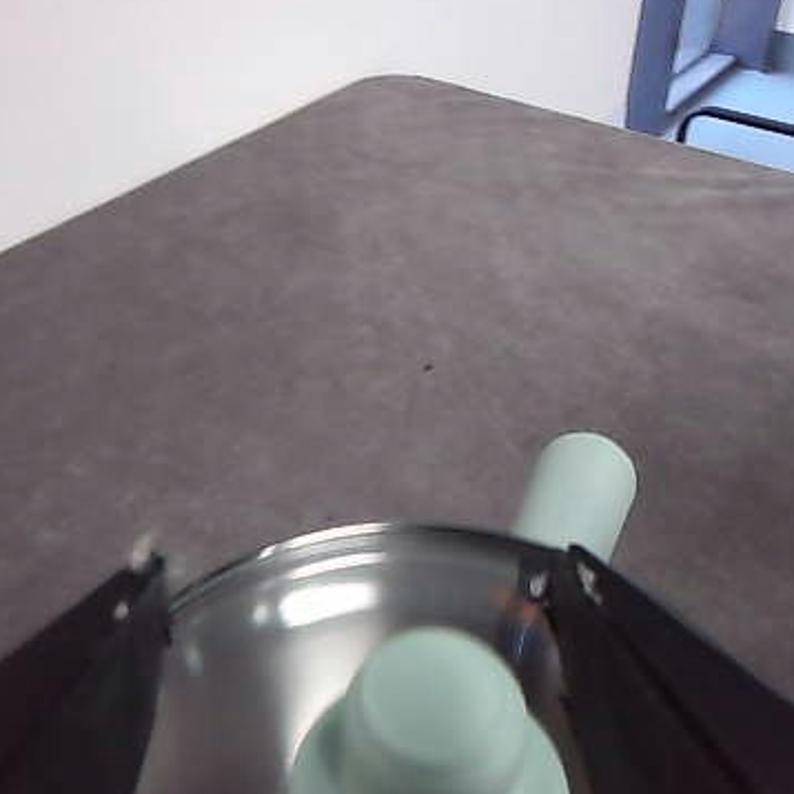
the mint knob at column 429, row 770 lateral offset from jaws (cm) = right 1.1
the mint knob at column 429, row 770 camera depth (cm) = 16.0
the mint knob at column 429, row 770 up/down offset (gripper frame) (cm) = down 4.8
